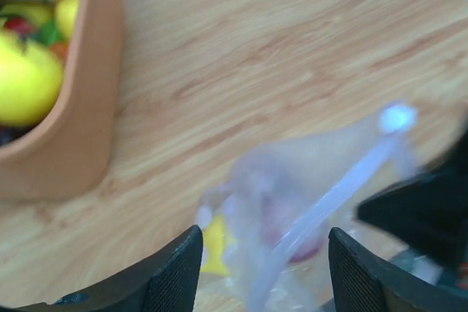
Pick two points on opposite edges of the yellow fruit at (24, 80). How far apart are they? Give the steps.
True span ≈ 7.3 cm
Edge pixels: (24, 42), (24, 126)
Span in the image = 126 − 42 = 84 px
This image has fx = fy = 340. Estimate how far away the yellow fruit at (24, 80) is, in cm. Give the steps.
Distance from the camera = focal length × true span ÷ span in the image = 340 × 7.3 ÷ 84 = 29.5 cm
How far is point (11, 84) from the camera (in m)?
0.281
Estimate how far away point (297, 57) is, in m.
0.543
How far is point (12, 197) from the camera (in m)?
0.403
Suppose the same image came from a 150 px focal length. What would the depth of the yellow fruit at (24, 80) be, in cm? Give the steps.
Distance from the camera = focal length × true span ÷ span in the image = 150 × 7.3 ÷ 84 = 13.0 cm
